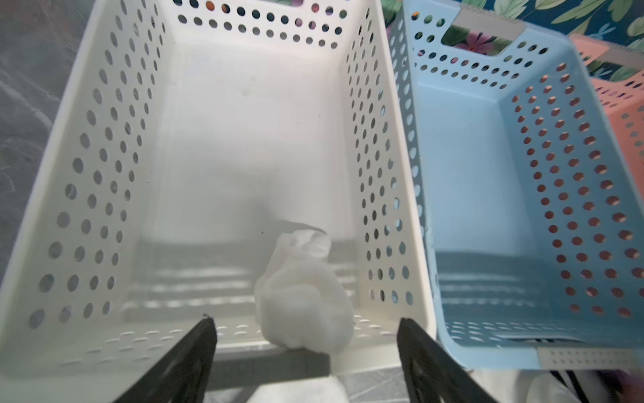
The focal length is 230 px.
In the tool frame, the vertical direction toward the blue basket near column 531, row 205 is down.
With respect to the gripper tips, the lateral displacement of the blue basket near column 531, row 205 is 26 cm right.
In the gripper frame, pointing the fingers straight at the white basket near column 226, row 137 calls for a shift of 8 cm left and 4 cm up.
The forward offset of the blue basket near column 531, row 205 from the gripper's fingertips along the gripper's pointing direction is 17 cm.
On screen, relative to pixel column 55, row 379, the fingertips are higher.
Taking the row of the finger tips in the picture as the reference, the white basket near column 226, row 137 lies above it.
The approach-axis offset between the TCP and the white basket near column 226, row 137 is 16 cm.
